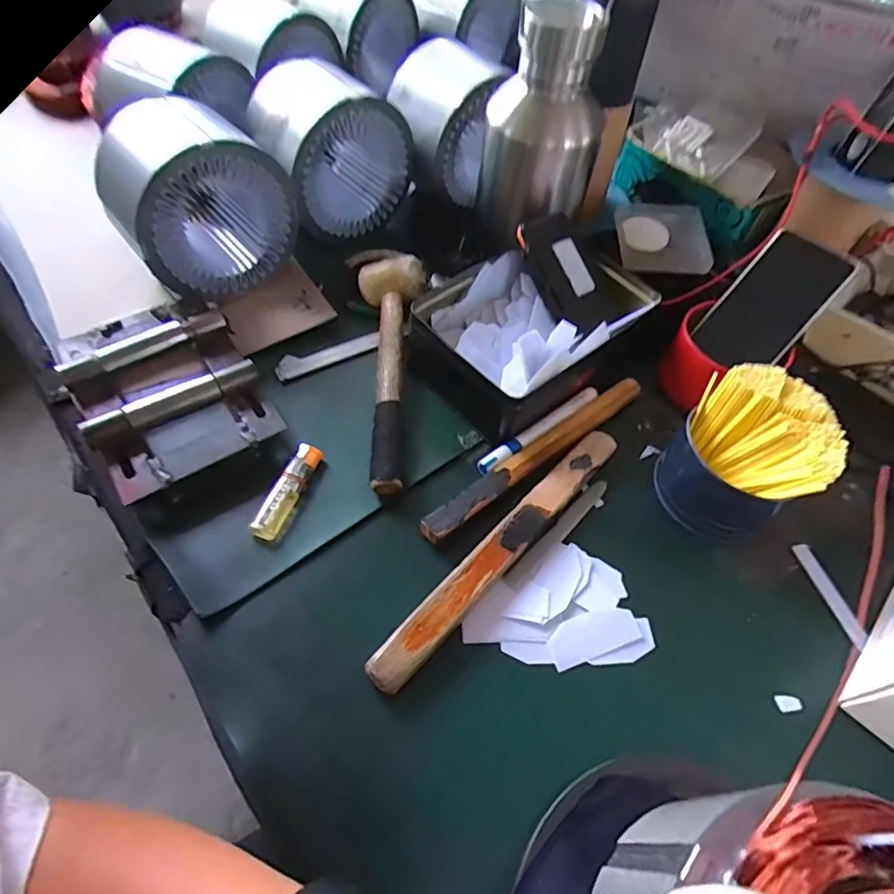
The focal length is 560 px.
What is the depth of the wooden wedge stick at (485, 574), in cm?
42.2
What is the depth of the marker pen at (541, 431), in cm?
49.7
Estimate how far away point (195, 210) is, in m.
0.478
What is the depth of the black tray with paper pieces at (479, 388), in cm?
52.5
